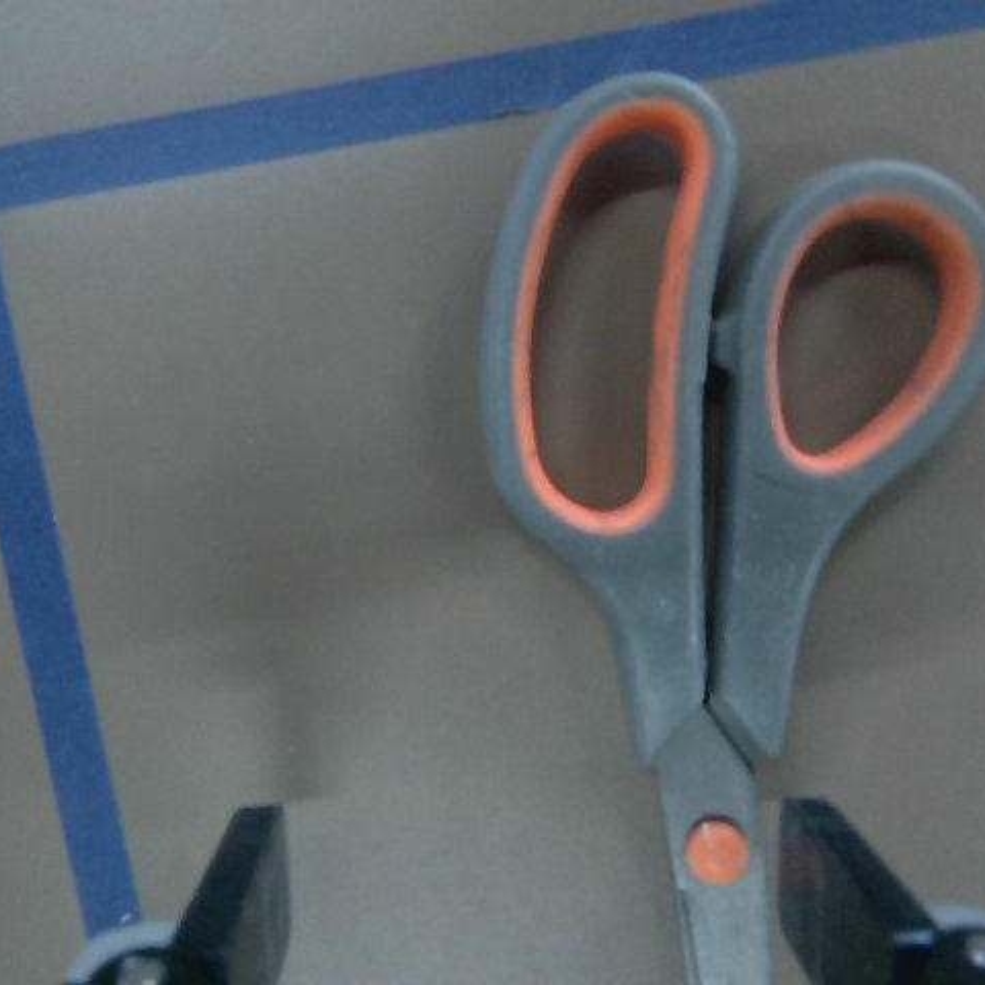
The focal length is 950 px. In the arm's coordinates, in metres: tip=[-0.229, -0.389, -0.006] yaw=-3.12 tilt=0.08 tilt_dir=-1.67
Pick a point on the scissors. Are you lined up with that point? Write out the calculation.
Scissors: at (706, 678)
Going straight down, the gripper lands at: (528, 836)
Gap right in the picture ≈ 0.030 m
Gap up in the picture ≈ 0.027 m
Picture right, in the arm's axes = (cos(yaw), sin(yaw)) = (cos(-3.12), sin(-3.12)) = (-1.000, -0.022)
Picture up, in the arm's axes = (-sin(yaw), cos(yaw)) = (0.022, -1.000)
Move = gap right · picture right + gap up · picture up = 0.030 · (-1.000, -0.022) + 0.027 · (0.022, -1.000) = (-0.029, -0.028) m
Goal = tip + move = (-0.229, -0.389) + (-0.029, -0.028) = (-0.258, -0.417) m
Length of the move = √((-0.029)² + (-0.028)²) = 0.040 m
Lined up (within 0.02 m)? 0.040 ≥ 0.02, so no
